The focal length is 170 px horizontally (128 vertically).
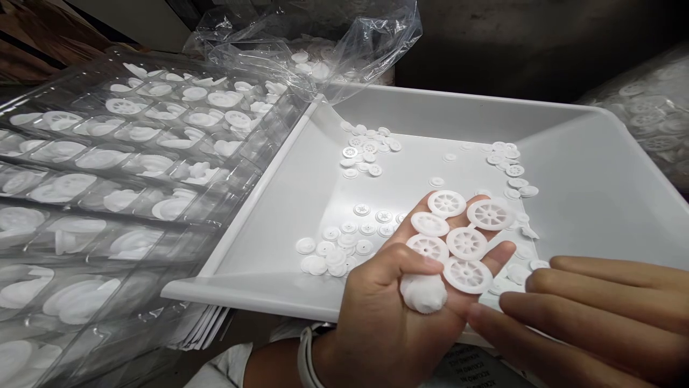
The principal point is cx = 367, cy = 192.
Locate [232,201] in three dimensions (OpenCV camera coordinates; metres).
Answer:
(-0.166, 0.014, 0.213)

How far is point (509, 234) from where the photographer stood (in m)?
0.266

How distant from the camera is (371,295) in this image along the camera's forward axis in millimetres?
85

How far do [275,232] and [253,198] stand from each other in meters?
0.059

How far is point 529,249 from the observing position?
25.9 centimetres

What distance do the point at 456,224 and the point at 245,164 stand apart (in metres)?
0.242

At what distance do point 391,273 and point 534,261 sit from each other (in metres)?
0.286

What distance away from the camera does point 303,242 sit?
0.762 feet

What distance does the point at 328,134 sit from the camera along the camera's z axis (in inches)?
12.21

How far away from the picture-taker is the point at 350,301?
3.43 inches

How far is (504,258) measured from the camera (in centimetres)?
11.3

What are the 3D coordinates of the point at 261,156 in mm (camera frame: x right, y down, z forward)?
(-137, -63, 224)

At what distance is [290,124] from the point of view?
25.7 centimetres

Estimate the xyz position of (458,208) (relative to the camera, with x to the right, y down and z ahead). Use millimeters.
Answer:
(70, 15, 133)

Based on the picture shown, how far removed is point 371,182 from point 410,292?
0.756 feet

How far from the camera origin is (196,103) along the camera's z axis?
0.770 feet
